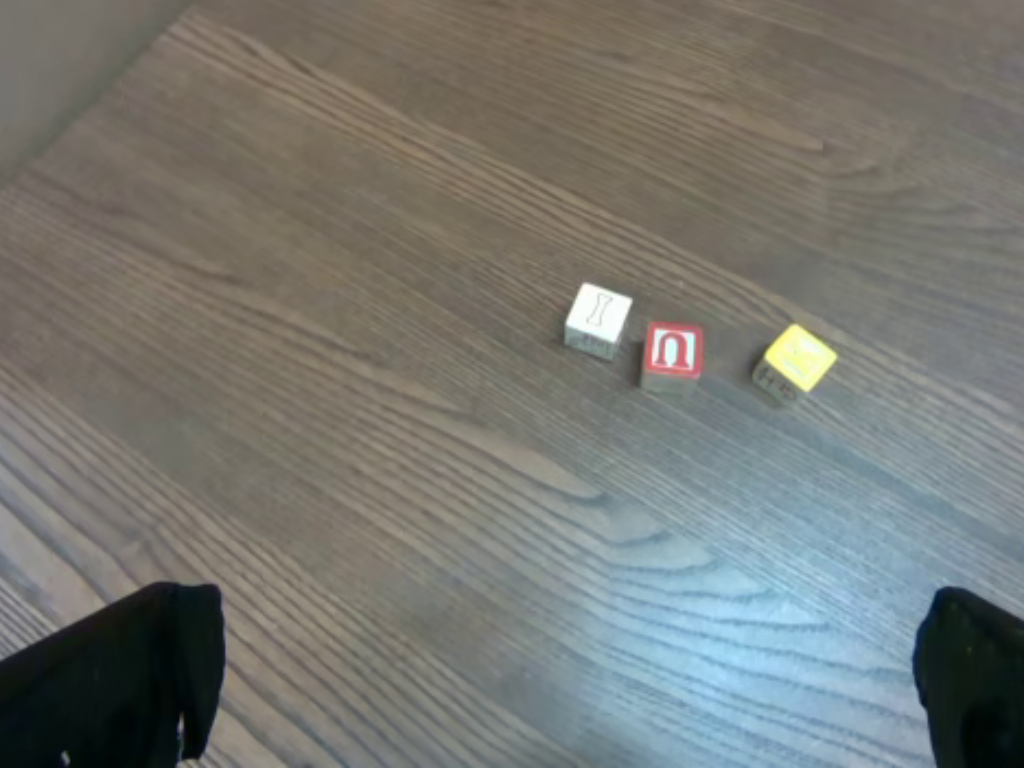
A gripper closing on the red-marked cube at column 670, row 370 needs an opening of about 3 centimetres.
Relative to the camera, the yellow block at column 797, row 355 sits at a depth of 39 centimetres.
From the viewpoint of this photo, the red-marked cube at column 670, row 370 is 39 centimetres away.
